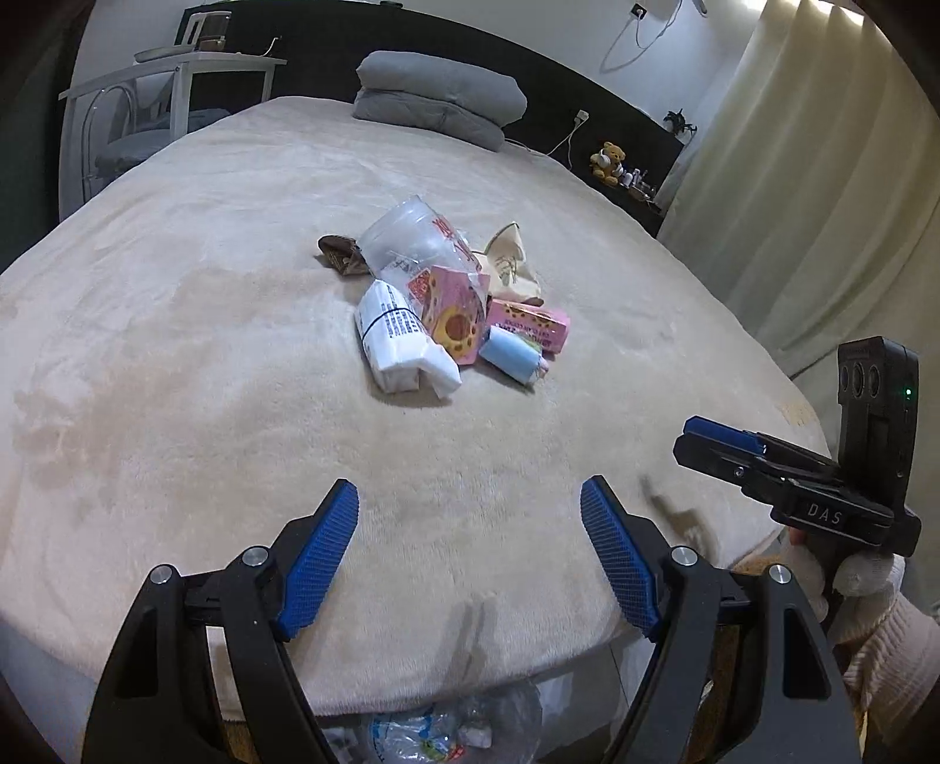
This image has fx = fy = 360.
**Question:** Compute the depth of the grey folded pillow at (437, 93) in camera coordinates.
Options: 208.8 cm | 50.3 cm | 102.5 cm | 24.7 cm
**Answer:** 102.5 cm

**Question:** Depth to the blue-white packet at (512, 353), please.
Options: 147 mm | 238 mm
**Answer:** 238 mm

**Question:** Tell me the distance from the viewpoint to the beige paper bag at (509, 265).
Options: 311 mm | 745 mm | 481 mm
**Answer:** 311 mm

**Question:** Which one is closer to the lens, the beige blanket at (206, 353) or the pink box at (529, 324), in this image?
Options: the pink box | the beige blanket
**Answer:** the beige blanket

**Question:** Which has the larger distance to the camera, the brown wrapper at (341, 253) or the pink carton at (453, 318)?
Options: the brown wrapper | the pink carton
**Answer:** the brown wrapper

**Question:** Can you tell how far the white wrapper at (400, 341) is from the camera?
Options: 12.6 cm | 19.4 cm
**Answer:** 19.4 cm

